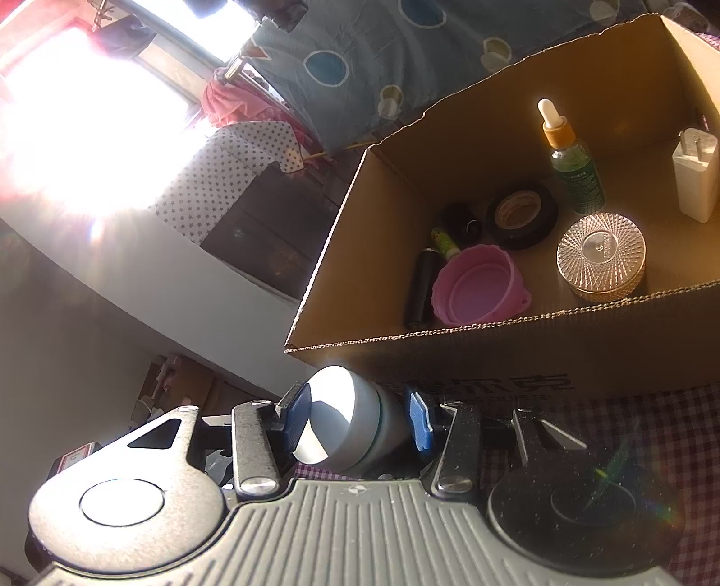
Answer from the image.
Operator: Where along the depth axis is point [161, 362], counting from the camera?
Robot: 108.3 cm
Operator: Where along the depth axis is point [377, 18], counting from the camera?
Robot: 105.2 cm
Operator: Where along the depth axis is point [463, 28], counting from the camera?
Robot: 99.3 cm
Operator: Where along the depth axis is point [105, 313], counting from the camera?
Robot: 78.2 cm
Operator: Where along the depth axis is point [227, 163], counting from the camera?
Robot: 104.9 cm
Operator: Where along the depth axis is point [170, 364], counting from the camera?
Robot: 94.7 cm
